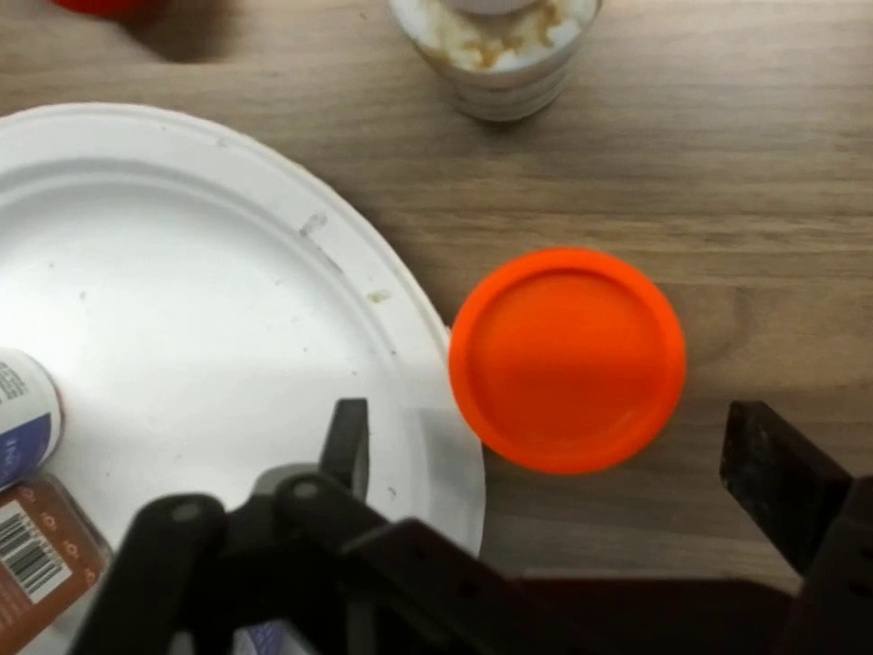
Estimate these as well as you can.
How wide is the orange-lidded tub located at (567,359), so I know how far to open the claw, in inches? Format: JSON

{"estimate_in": 2.0}

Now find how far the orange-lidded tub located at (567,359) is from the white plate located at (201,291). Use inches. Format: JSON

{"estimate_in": 4.7}

